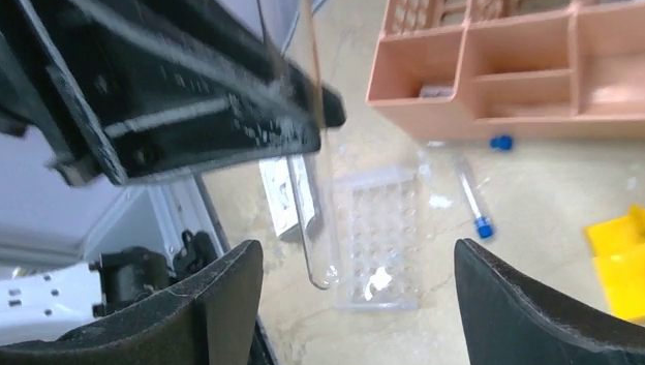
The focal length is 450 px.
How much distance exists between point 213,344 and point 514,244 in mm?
328

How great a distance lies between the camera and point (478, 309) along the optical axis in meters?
0.114

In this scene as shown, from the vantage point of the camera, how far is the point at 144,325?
3.12 inches

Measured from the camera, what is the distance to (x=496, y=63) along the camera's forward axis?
1.273ft

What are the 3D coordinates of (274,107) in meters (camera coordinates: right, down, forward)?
(-0.017, -0.027, 0.163)

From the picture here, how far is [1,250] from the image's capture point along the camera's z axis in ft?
2.414

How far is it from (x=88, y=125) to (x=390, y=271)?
321mm

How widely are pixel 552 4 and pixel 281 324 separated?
16.70 inches

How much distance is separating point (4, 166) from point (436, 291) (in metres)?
0.610

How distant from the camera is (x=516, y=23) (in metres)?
0.328

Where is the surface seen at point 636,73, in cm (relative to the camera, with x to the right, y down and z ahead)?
(23.6, -8.2, 31.9)

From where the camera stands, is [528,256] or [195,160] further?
[528,256]

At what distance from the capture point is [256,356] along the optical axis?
50.4 cm

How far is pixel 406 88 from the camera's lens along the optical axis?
0.441m

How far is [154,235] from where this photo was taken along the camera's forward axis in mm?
693

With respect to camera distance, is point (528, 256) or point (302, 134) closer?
point (302, 134)

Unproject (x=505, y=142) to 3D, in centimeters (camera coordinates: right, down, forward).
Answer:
(16.3, -3.6, 38.7)

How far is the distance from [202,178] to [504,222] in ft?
1.436

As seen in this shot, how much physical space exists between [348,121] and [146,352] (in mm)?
461

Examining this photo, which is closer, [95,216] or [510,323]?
[510,323]

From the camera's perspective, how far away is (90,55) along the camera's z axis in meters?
0.169

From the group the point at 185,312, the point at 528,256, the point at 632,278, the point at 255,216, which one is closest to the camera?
the point at 185,312

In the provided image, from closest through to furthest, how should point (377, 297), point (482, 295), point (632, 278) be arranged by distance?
1. point (482, 295)
2. point (632, 278)
3. point (377, 297)
